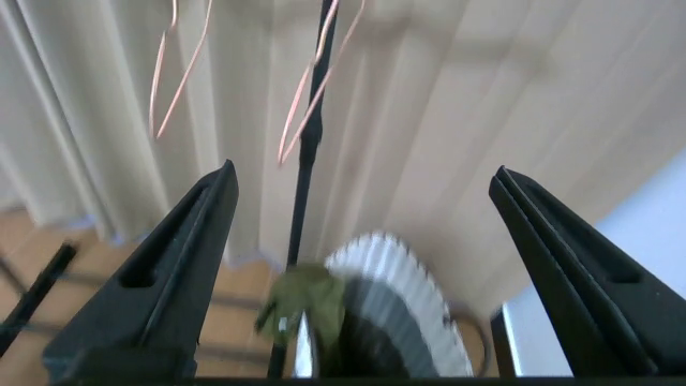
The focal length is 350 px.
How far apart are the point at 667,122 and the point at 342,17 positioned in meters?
0.697

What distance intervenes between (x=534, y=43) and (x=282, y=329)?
744mm

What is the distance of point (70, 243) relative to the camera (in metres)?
1.090

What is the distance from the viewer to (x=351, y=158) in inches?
35.32

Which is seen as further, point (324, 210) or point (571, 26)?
point (324, 210)

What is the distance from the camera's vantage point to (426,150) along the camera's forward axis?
871 millimetres

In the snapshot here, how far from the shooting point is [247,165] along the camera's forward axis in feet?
3.032

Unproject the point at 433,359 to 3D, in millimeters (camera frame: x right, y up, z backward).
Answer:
(196, -348, -733)

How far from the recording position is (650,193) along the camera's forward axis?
73.5 centimetres

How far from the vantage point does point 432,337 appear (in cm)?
73.7

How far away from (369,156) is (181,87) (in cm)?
46.0

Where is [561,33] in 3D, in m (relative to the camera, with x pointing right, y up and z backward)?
(0.420, 0.307, -0.654)

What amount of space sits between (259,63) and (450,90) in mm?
410

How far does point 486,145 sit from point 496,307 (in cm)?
62.6

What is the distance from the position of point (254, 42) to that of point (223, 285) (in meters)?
0.746

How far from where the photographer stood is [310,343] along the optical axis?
0.580m

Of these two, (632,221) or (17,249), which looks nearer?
(632,221)

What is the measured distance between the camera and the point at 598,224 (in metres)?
0.877

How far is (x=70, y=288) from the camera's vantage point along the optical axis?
1.009 m

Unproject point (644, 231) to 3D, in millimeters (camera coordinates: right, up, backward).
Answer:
(649, -77, -734)

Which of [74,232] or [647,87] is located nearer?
[647,87]
